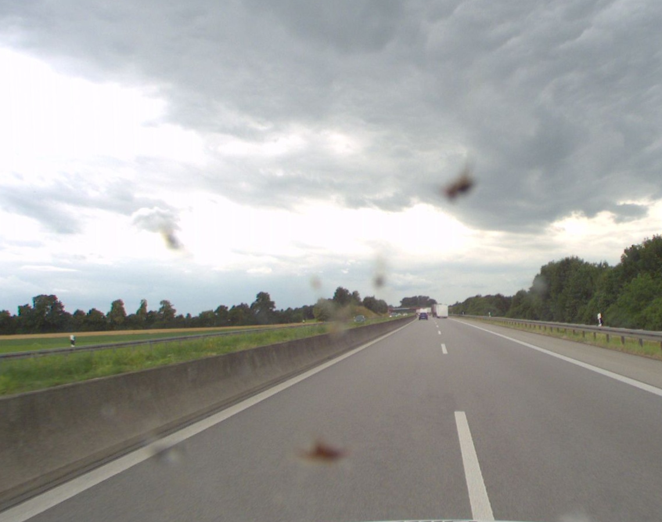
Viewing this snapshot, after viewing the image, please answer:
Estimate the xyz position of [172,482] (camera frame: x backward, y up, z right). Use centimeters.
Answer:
(-530, -202, -140)

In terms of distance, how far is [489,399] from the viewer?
30.0ft

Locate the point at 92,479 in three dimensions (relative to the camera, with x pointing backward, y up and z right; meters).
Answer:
(-5.57, -2.04, -2.17)

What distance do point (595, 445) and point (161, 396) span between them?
5808 mm

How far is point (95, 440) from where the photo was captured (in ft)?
21.2

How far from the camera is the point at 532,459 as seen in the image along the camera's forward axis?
17.2 feet

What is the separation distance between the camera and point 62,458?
19.3 feet

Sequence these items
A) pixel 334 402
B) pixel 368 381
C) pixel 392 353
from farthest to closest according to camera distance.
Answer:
pixel 392 353, pixel 368 381, pixel 334 402

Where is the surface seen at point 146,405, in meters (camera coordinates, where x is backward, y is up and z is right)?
(-7.80, -1.91, -2.36)

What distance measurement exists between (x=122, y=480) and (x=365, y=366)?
10748mm

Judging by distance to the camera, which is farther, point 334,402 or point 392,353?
point 392,353

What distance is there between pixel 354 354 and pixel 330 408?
11.6m

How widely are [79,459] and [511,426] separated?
4955mm

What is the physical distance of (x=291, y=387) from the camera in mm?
11722

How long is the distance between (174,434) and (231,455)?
1.65m

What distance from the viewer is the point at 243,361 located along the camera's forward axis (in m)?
11.5

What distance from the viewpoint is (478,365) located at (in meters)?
15.2

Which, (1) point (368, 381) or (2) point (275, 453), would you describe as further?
(1) point (368, 381)

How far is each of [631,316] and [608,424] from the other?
7267 cm

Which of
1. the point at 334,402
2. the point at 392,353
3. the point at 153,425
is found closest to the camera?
the point at 153,425

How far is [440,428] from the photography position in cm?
699

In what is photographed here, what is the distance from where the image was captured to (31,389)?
620cm

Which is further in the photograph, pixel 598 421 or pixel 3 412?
pixel 598 421
